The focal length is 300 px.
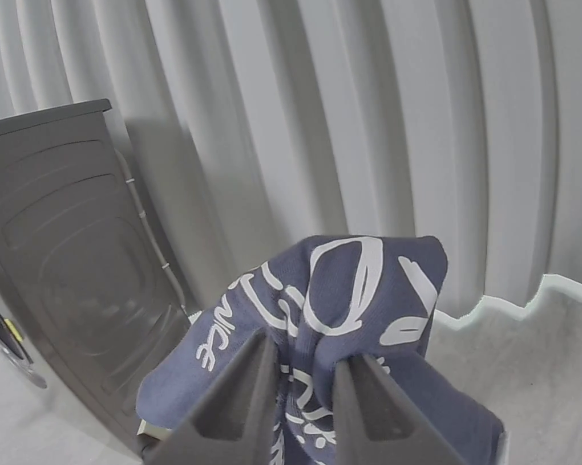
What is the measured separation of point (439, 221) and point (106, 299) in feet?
2.662

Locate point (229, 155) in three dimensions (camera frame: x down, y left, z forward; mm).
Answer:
(-201, 165, 762)

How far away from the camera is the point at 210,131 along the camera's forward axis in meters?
0.717

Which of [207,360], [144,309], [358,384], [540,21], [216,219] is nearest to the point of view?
[358,384]

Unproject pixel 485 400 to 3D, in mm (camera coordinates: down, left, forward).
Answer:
(423, -452, 600)

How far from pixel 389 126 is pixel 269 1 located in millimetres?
396

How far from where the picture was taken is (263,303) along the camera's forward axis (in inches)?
3.58

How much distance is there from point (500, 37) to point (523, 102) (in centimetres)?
15.6

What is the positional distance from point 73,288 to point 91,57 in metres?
0.696

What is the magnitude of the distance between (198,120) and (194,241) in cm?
38.3

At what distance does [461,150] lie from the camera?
592 millimetres

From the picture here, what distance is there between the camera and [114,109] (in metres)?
0.751

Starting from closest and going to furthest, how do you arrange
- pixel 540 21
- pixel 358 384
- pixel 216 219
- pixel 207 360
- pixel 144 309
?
pixel 358 384 → pixel 207 360 → pixel 540 21 → pixel 144 309 → pixel 216 219

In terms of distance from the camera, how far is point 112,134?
2.457 feet

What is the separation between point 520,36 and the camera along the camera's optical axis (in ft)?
1.433

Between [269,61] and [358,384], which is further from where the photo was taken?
[269,61]

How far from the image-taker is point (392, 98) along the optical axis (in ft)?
2.003

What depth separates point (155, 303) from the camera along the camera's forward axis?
0.752 meters

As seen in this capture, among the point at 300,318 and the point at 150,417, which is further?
the point at 150,417

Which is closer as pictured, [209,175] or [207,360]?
[207,360]

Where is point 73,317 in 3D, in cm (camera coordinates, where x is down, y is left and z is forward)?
(18.9, 43.5, 52.6)

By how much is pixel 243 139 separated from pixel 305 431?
2.478 feet

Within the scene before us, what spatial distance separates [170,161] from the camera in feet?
2.675
